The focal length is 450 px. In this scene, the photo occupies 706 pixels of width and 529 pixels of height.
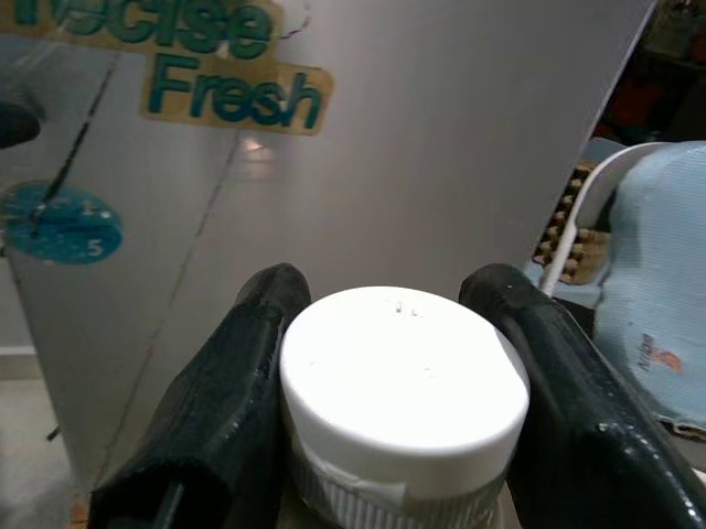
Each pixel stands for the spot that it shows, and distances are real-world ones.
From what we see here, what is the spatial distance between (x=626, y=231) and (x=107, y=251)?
74.7 centimetres

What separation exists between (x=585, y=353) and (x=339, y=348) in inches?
1.40

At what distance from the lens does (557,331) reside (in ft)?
0.224

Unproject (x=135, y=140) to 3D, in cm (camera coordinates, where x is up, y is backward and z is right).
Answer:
(7.6, -28.3, -13.9)

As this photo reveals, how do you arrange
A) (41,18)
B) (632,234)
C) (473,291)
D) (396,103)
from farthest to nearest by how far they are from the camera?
(632,234), (396,103), (41,18), (473,291)

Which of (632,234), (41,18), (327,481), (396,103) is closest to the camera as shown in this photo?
(327,481)

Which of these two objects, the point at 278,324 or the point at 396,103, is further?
the point at 396,103

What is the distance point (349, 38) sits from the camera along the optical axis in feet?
0.902

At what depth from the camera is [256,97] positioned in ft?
0.928

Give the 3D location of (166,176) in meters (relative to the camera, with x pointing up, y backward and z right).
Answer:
(0.056, -0.301, -0.127)

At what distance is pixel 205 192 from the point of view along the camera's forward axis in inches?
12.37

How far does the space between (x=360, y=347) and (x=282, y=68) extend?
0.250m

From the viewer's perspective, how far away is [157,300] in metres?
0.358

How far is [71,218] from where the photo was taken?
0.306 metres

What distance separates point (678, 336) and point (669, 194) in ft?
0.727

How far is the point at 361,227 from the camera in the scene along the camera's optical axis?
1.200 ft

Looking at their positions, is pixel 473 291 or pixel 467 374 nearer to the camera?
pixel 467 374

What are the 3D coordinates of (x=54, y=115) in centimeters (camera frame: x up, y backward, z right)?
(8.6, -26.6, -17.9)

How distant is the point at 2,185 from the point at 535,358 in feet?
1.115

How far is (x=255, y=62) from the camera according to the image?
10.64 inches

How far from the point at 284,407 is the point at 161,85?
26.2cm

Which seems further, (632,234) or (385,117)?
(632,234)

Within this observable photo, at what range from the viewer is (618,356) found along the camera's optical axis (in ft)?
2.233
